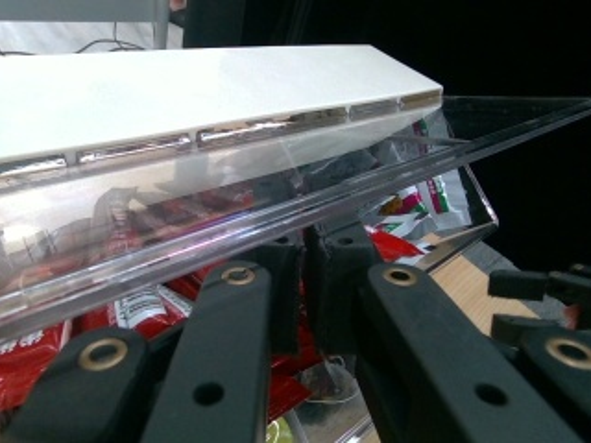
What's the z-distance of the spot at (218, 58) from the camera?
~194 mm
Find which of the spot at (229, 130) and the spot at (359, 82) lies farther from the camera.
the spot at (359, 82)
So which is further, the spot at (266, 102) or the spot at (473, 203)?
the spot at (473, 203)
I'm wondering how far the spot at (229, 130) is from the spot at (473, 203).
~166 mm
